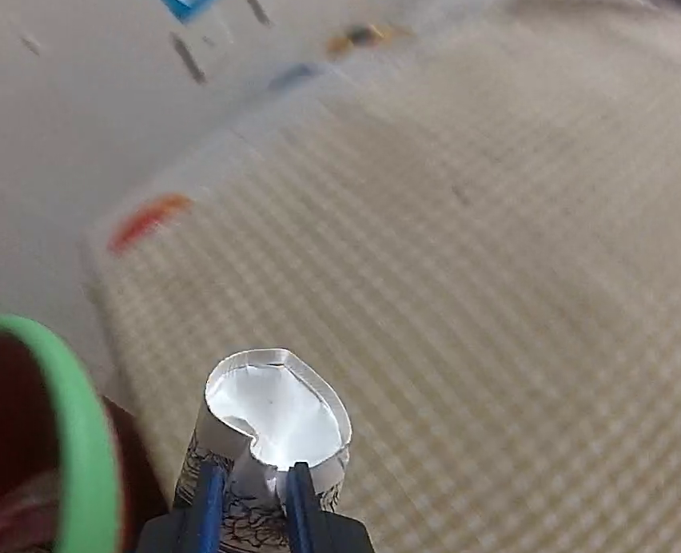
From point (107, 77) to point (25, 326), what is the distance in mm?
437

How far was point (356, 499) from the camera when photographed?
0.612 feet

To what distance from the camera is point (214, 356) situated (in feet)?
0.782

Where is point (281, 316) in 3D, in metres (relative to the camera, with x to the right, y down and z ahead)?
(-0.029, 0.020, 0.243)

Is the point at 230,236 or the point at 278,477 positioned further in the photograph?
the point at 230,236

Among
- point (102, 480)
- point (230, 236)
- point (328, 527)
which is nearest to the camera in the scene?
point (328, 527)

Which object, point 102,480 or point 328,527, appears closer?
point 328,527

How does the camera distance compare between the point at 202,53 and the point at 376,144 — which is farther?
the point at 202,53

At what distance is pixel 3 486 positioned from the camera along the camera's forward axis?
0.325 m

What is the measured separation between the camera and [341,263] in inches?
9.91

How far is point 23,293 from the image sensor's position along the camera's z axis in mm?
522

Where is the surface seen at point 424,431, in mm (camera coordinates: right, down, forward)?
(36, 63, 197)

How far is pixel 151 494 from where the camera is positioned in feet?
0.715

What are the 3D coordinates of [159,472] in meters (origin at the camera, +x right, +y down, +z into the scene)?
(-0.086, 0.093, 0.210)

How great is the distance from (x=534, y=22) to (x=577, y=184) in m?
0.175

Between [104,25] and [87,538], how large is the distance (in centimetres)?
58.6

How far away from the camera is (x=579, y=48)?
0.308m

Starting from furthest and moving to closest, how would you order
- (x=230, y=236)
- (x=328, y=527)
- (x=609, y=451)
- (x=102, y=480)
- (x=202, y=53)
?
1. (x=202, y=53)
2. (x=230, y=236)
3. (x=102, y=480)
4. (x=609, y=451)
5. (x=328, y=527)

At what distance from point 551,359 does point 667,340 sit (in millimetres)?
62

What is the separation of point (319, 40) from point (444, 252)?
80.9cm

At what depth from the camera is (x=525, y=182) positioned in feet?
0.832

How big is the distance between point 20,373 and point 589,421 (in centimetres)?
34.3

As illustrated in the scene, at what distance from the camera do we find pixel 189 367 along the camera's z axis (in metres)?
0.238
